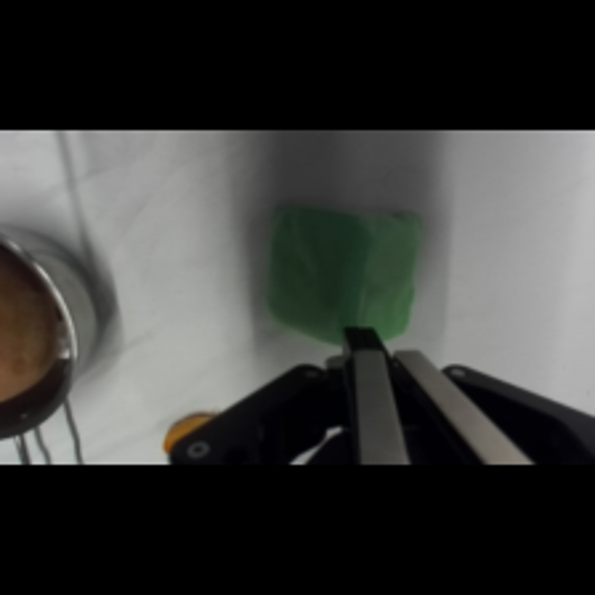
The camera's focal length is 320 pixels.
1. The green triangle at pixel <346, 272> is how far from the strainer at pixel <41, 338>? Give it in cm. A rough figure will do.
That's roughly 18 cm.
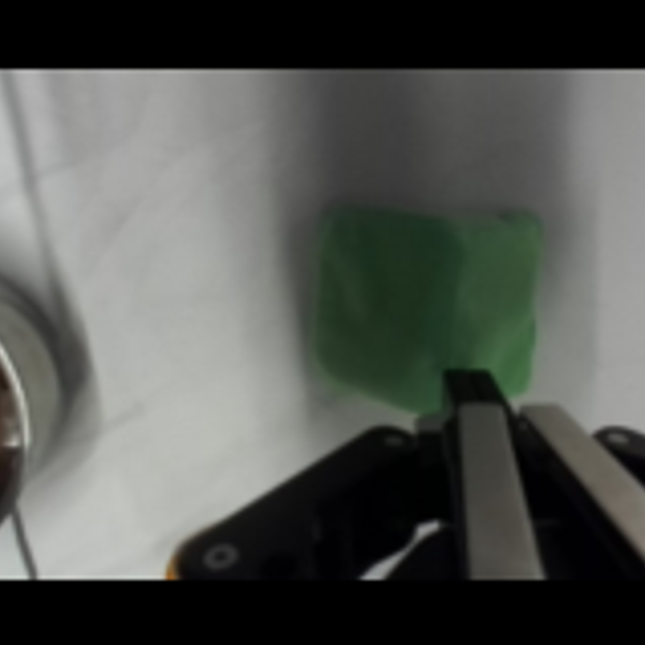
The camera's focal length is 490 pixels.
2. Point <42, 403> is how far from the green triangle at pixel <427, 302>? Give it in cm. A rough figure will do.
That's roughly 16 cm.
